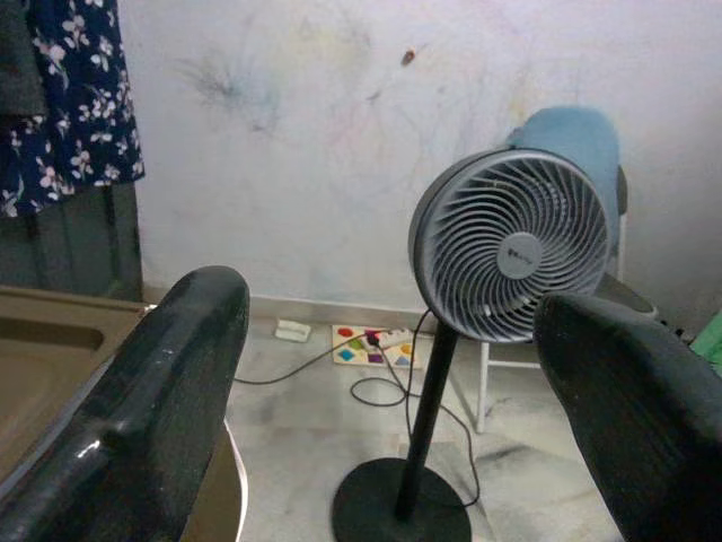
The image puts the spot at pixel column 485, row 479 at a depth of 41.3 inches.
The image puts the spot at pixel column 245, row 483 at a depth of 15.6 inches.
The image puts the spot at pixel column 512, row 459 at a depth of 43.9 inches.
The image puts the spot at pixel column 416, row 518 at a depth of 36.4 inches.
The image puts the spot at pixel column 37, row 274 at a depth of 35.7 inches.
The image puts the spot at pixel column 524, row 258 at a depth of 22.7 inches.
